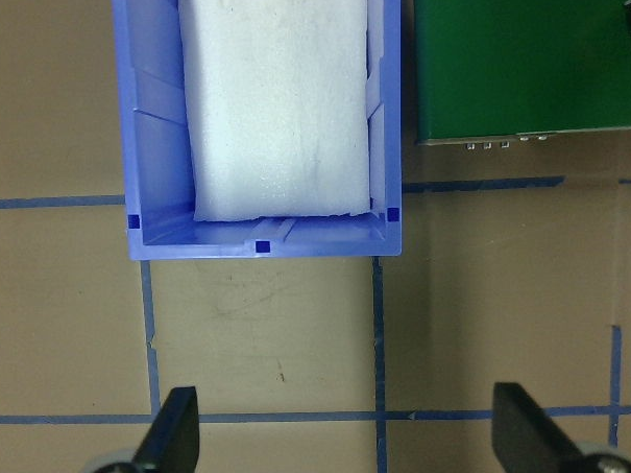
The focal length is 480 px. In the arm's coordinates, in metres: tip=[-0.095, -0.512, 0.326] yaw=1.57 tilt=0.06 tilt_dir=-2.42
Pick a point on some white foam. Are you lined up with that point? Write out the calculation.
White foam: at (274, 40)
Where the gripper would land: (332, 258)
Error right in the image ≈ -0.050 m
Error up in the image ≈ 0.205 m
Image right, in the arm's axes = (cos(yaw), sin(yaw)) = (cos(1.57), sin(1.57)) = (0.001, 1.000)
Image up, in the arm's axes = (-sin(yaw), cos(yaw)) = (-1.000, 0.001)
Move = error right · image right + error up · image up = -0.050 · (0.001, 1.000) + 0.205 · (-1.000, 0.001) = (-0.205, -0.050) m
Goal = tip + move = (-0.095, -0.512) + (-0.205, -0.050) = (-0.300, -0.562) m
Length of the move = √((-0.205)² + (-0.050)²) = 0.211 m
Lined up (within 0.02 m)? 0.211 ≥ 0.02, so no
